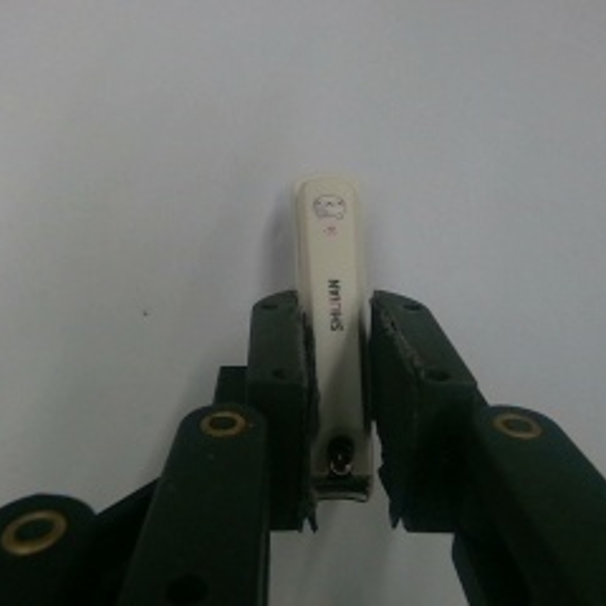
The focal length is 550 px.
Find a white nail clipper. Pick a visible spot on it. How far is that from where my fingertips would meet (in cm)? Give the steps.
Where the fingertips would meet: pixel (334, 339), depth ≈ 11.4 cm
White nail clipper: pixel (334, 296), depth ≈ 10.0 cm
Ahead = object depth − fingertip depth = 10.0 − 11.4 = -1.4 cm
Right of the fingertips ≈ -0.1 cm
Down from the fingertips ≈ -0.9 cm
Straight-line distance = √(ahead² + right² + down²) = √((-1.4)² + (-0.1)² + (-0.9)²) = 1.7 cm
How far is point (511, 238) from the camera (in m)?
0.140
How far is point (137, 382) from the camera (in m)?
0.127
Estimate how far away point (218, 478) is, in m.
0.063
